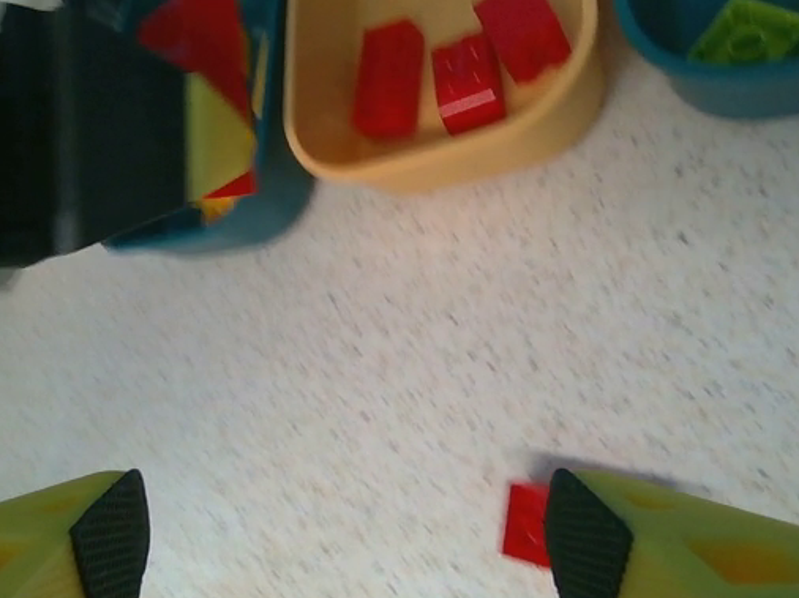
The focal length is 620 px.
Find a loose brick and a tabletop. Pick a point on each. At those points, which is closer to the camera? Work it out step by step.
Loose brick: pixel (526, 523), depth: about 26.0 cm
Tabletop: pixel (382, 328), depth: about 35.0 cm
Comparison: 26.0 < 35.0
Closer to the camera: loose brick
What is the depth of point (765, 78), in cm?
20.8
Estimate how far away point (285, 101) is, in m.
0.367
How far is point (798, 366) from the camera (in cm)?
23.6
